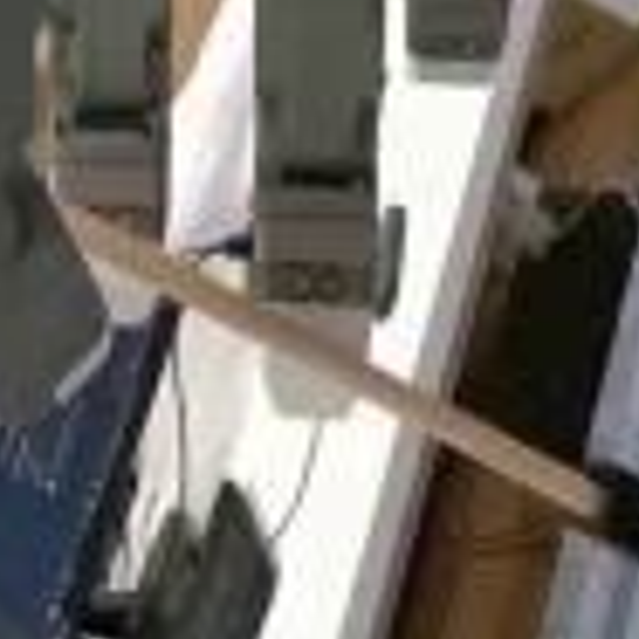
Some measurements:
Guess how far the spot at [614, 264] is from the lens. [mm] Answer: 921 mm.
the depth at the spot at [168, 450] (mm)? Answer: 1077 mm.
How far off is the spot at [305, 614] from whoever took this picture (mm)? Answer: 604 mm.
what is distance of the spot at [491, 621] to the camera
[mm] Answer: 1770 mm.
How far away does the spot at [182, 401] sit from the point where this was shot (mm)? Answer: 1045 mm.
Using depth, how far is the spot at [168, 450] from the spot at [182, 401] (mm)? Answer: 57 mm.
